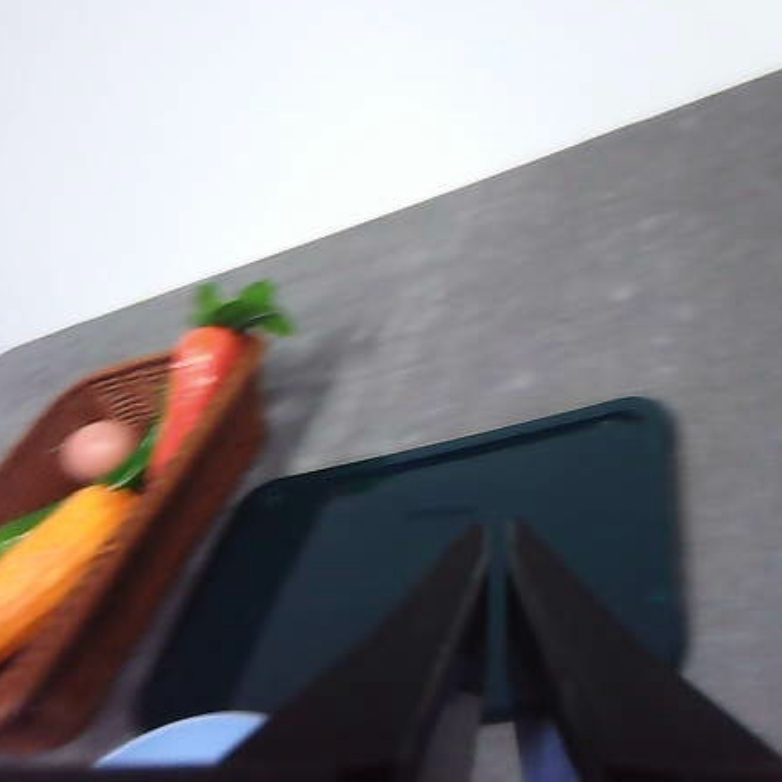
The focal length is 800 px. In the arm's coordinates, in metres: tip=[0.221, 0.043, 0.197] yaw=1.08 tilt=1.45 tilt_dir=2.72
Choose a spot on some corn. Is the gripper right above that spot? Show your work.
Corn: at (15, 591)
Going straight down, the gripper lands: below the image
Offset right in the image ≈ -0.343 m
Offset up in the image ≈ 0.227 m
Image right, in the arm's axes = (cos(yaw), sin(yaw)) = (cos(1.08), sin(1.08)) = (0.471, 0.882)
Image up, in the arm's axes = (-sin(yaw), cos(yaw)) = (-0.882, 0.471)
Move = offset right * image right + offset up * image up = -0.343 * (0.471, 0.882) + 0.227 * (-0.882, 0.471) = (-0.362, -0.196) m
New position = tip + move = (0.221, 0.043) + (-0.362, -0.196) = (-0.141, -0.153) m
Length of the move = sqrt((-0.362)^2 + (-0.196)^2) = 0.412 m
Lined up (within 0.02 m)? 0.412 >= 0.02, so no
